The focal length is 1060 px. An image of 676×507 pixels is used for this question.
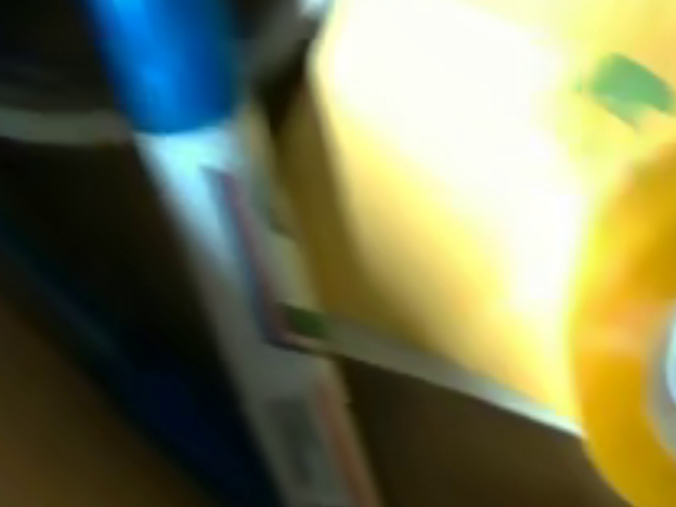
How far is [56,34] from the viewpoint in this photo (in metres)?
0.16

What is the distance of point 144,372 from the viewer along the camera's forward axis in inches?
7.03

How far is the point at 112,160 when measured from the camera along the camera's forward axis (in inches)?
6.78

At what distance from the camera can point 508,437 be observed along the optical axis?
0.584 ft

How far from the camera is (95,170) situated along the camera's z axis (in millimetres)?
173

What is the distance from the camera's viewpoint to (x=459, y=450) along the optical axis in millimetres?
181

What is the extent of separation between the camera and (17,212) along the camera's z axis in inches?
6.93
